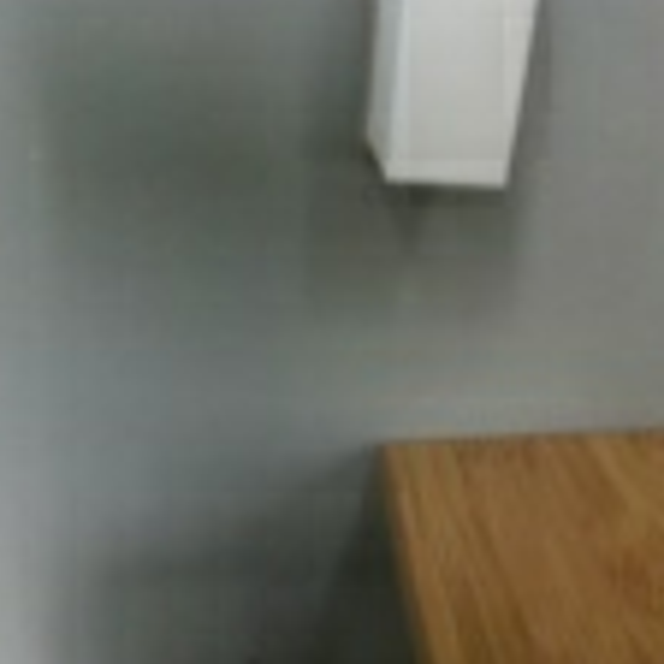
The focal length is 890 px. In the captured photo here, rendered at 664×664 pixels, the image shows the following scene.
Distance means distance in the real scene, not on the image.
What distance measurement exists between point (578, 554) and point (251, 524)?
8.1cm

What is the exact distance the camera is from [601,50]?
0.176 meters

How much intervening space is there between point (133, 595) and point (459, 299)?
10.8 cm

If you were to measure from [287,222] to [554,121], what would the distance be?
0.188 feet

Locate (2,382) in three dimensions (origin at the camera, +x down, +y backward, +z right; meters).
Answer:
(0.011, -0.198, -0.071)

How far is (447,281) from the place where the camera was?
7.57 inches

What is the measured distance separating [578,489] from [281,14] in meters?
0.112

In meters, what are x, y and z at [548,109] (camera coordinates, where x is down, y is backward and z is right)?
(-0.044, -0.180, 0.043)

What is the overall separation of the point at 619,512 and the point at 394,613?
0.238 feet

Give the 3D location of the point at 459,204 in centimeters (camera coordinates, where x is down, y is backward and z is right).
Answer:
(-2.6, -18.6, 2.6)

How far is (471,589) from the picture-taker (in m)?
0.158

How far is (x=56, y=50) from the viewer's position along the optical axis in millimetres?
171

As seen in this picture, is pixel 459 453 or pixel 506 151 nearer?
pixel 506 151

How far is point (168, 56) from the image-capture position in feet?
0.566

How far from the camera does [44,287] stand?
189 mm

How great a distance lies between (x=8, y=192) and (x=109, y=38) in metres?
0.036

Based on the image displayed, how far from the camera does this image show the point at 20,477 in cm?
20.8

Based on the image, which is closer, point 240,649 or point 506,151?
point 506,151

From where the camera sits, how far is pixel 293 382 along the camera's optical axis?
20.0cm

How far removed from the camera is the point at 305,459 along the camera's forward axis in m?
0.208

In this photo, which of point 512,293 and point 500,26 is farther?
point 512,293
